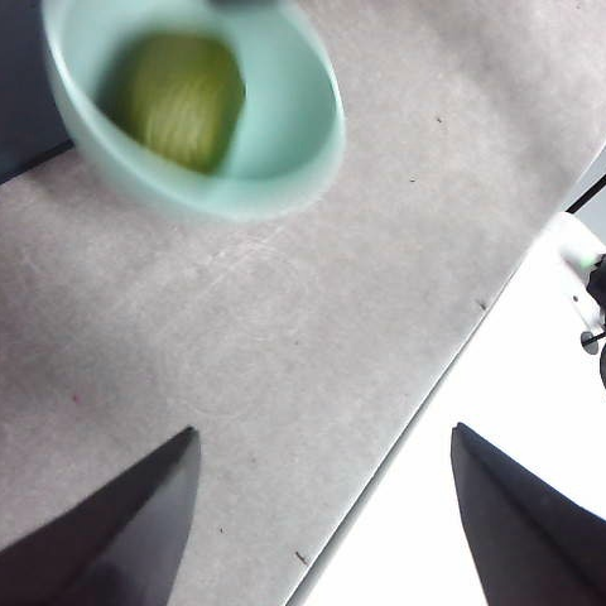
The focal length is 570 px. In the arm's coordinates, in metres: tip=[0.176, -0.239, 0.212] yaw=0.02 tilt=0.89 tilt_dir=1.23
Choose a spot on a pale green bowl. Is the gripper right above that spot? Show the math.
Pale green bowl: pixel (283, 160)
Where the gripper would land: (173, 525)
Gap right in the image ≈ 0.023 m
Gap up in the image ≈ 0.172 m
Image right, in the arm's axes = (cos(yaw), sin(yaw)) = (cos(0.02), sin(0.02)) = (1.000, 0.020)
Image up, in the arm's axes = (-sin(yaw), cos(yaw)) = (-0.020, 1.000)
Move = gap right * image right + gap up * image up = 0.023 * (1.000, 0.020) + 0.172 * (-0.020, 1.000) = (0.020, 0.172) m
Goal = tip + move = (0.176, -0.239) + (0.020, 0.172) = (0.196, -0.067) m
Length of the move = sqrt(0.020^2 + 0.172^2) = 0.173 m
Lined up (within 0.02 m)? 0.173 >= 0.02, so no
